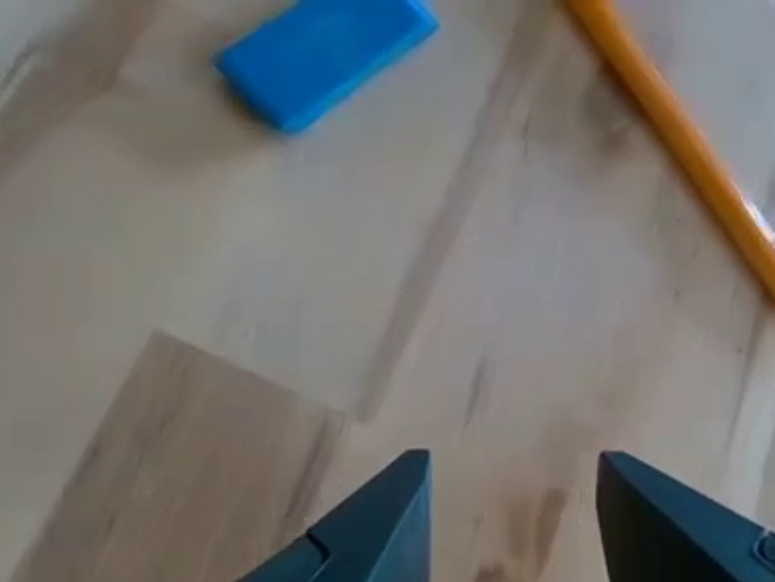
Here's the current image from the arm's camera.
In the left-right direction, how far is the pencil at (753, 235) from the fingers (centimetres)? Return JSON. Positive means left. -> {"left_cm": -5.9}
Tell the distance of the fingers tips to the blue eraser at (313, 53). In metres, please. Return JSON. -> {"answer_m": 0.094}
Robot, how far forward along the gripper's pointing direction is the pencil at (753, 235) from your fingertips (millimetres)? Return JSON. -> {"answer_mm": 63}
